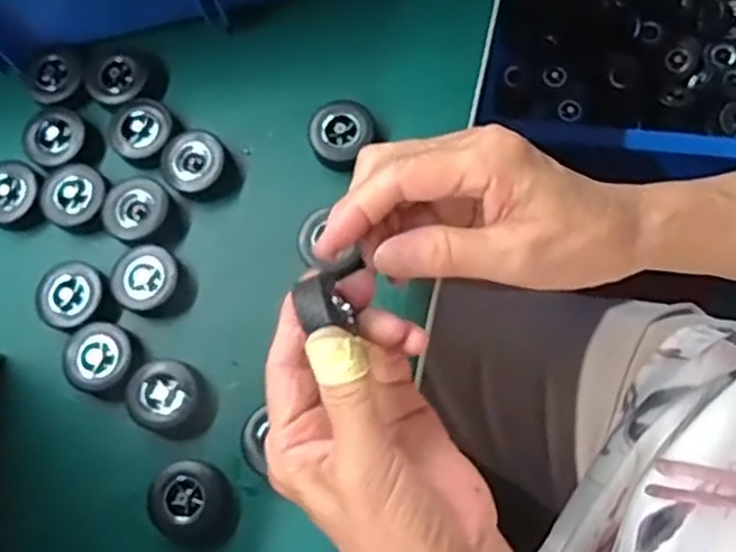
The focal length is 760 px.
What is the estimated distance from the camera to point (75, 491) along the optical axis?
0.40m

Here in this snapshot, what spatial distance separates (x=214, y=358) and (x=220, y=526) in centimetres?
8.6

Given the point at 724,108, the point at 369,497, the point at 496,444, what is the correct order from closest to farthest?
1. the point at 369,497
2. the point at 496,444
3. the point at 724,108

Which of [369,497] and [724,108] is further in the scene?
[724,108]

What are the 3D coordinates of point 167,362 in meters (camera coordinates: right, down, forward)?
(-0.105, 0.046, 0.405)

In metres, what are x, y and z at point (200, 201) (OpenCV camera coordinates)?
(-0.096, -0.043, 0.442)

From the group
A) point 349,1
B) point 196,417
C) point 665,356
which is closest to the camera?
point 196,417

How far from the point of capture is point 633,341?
0.58 metres

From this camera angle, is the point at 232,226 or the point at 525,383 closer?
the point at 232,226

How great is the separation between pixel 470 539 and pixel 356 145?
0.715 feet

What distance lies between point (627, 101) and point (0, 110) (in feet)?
1.69

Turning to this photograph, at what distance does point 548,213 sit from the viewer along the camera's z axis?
0.32 meters

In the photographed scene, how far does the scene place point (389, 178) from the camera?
0.32 metres

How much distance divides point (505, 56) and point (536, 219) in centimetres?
43.9

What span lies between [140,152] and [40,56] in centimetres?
8.6

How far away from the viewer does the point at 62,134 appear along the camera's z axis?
0.44 meters

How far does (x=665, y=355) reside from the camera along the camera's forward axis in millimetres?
528

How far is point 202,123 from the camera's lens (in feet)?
1.48

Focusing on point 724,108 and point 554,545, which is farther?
point 724,108

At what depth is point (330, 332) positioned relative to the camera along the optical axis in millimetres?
308

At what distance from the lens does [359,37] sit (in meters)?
0.45

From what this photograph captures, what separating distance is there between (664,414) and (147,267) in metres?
0.32

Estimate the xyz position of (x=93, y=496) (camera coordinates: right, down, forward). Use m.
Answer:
(-0.142, 0.115, 0.403)
